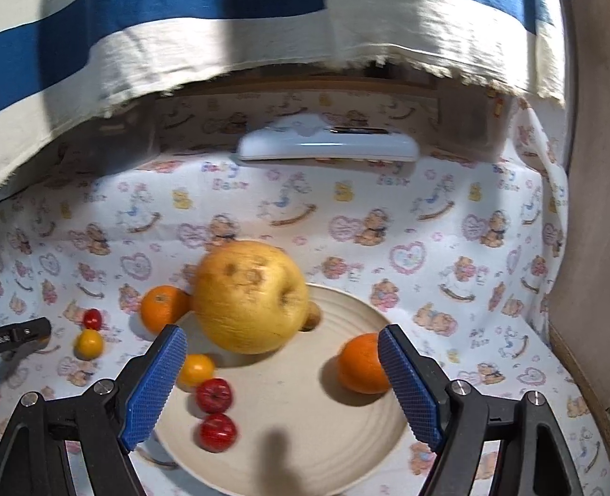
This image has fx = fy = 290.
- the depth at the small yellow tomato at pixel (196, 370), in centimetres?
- 18.2 centimetres
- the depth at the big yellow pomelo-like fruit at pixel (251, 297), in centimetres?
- 18.0 centimetres
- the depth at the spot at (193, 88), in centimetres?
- 29.4 centimetres
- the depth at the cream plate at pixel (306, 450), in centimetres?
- 15.4 centimetres
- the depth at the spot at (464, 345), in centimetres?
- 25.8 centimetres
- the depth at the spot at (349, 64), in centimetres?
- 15.2 centimetres
